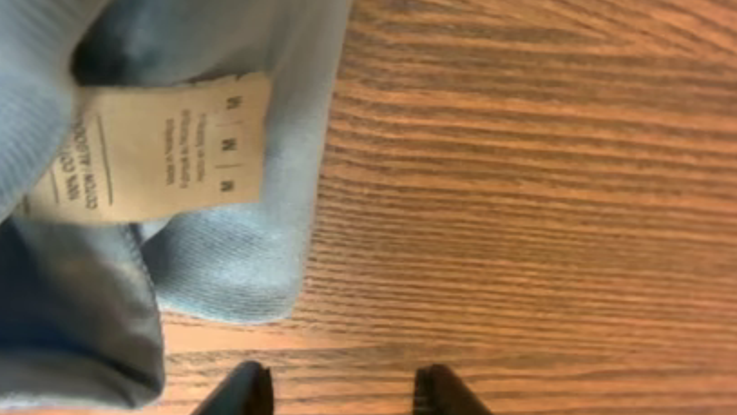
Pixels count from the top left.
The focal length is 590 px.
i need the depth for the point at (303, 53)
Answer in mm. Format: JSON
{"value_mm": 109}
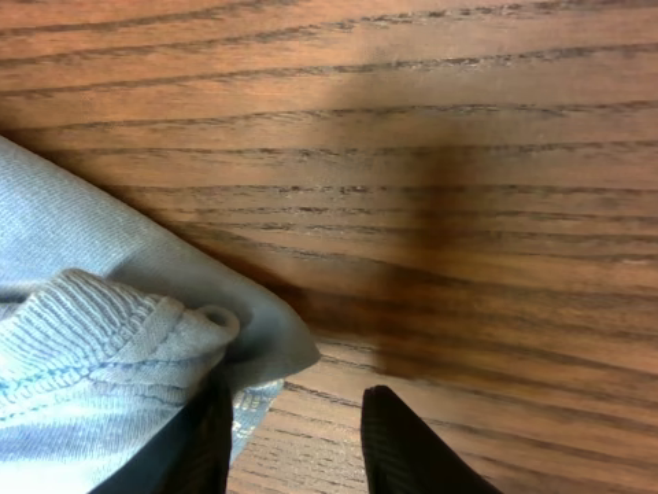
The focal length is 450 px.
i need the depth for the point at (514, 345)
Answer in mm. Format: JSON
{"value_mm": 103}
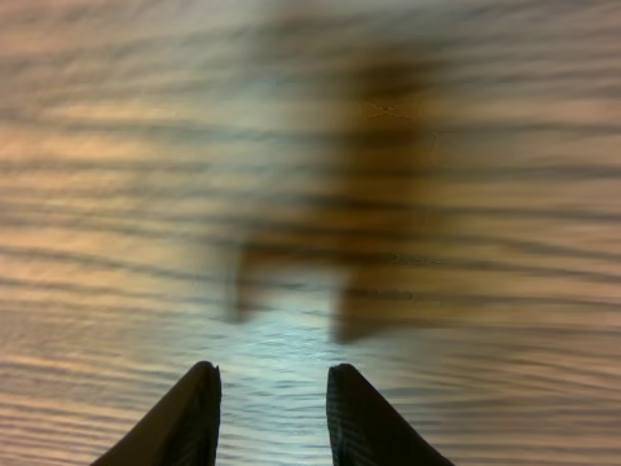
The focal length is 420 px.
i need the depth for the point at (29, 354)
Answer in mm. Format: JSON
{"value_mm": 116}
